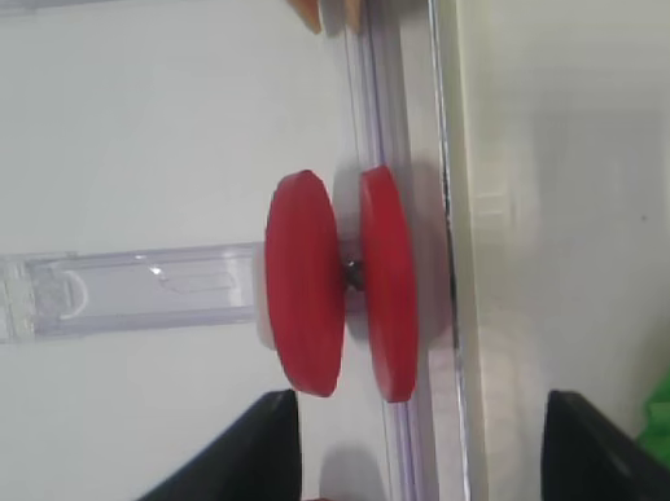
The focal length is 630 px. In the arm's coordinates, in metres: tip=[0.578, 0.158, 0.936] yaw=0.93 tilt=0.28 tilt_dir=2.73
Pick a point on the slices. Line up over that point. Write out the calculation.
Slices: at (341, 282)
Going straight down, the gripper lands at: (438, 300)
Offset right in the image ≈ -0.039 m
Offset up in the image ≈ 0.009 m
Image right, in the arm's axes = (cos(yaw), sin(yaw)) = (cos(0.93), sin(0.93)) = (0.598, 0.802)
Image up, in the arm's axes = (-sin(yaw), cos(yaw)) = (-0.802, 0.598)
Move = offset right · image right + offset up · image up = -0.039 · (0.598, 0.802) + 0.009 · (-0.802, 0.598) = (-0.031, -0.026) m
New position = tip + move = (0.578, 0.158) + (-0.031, -0.026) = (0.547, 0.132) m
Length of the move = √((-0.031)² + (-0.026)²) = 0.040 m
Already lined up (within 0.02 m)? 0.040 ≥ 0.02, so no
